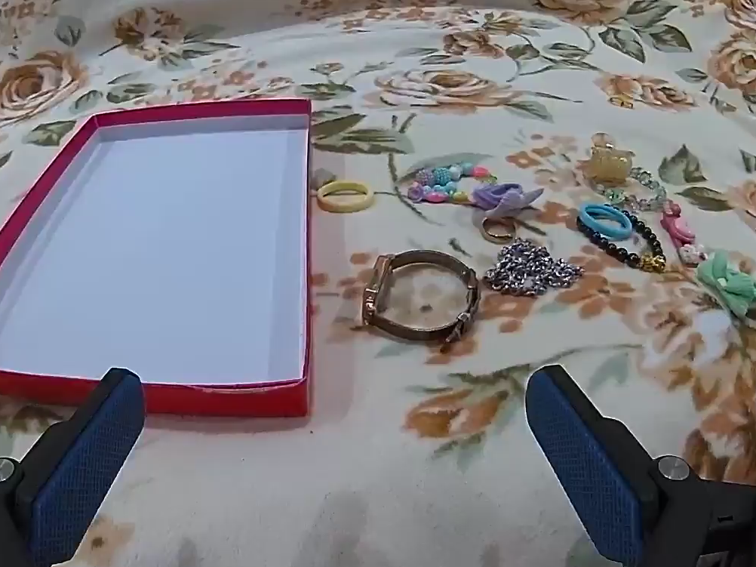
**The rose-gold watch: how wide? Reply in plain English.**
The breadth of the rose-gold watch is about 6.1 centimetres.

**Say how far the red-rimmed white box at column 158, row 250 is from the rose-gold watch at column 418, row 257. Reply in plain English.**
The red-rimmed white box at column 158, row 250 and the rose-gold watch at column 418, row 257 are 16.5 centimetres apart.

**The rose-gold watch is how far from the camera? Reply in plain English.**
The depth of the rose-gold watch is 26.3 centimetres.

